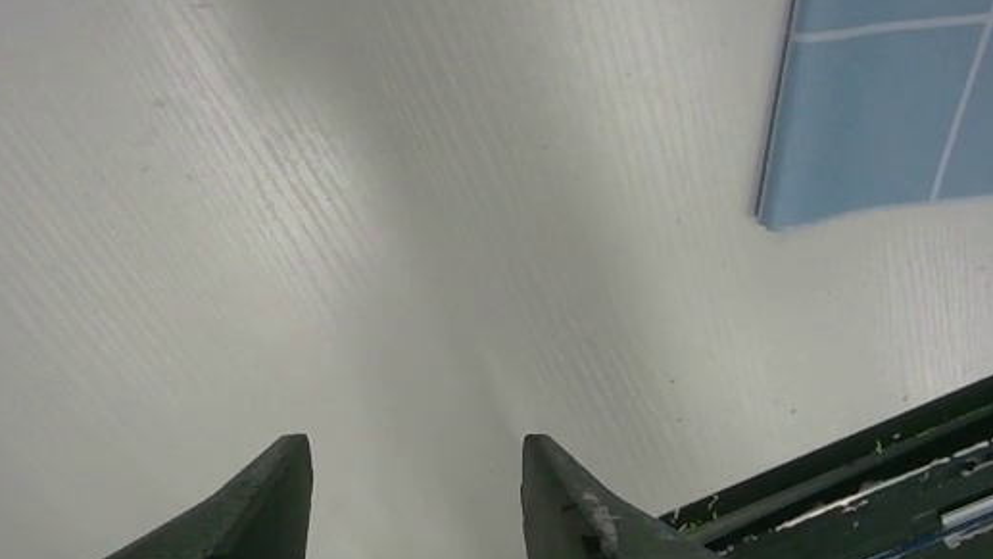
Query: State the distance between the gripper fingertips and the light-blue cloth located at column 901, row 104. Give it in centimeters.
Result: That's about 25 cm.
